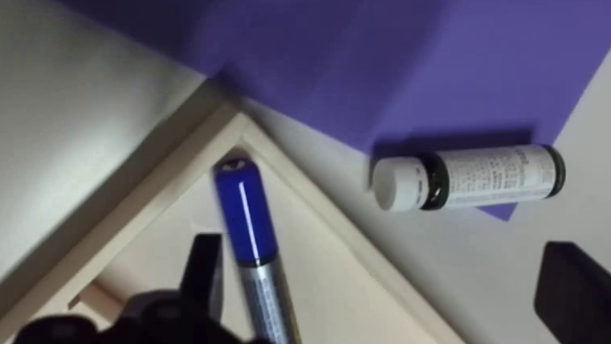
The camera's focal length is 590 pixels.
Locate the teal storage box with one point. Not in view.
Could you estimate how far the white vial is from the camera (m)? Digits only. 0.232
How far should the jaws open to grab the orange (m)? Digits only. Not in this picture.
